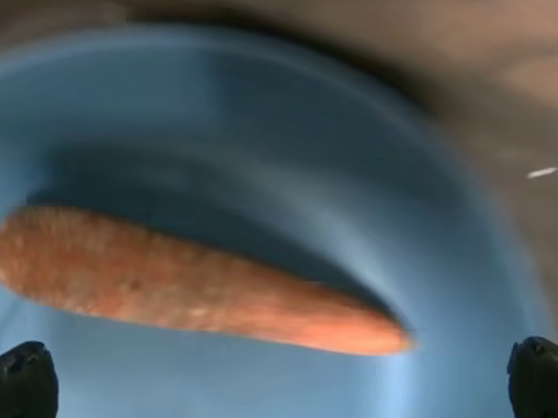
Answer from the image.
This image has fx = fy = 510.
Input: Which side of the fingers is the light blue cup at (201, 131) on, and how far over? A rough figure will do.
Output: left: 2 cm
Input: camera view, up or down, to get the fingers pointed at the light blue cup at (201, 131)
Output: up
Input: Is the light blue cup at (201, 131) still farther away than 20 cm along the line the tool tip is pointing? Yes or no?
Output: no
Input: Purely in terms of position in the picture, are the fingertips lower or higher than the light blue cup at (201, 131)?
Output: lower
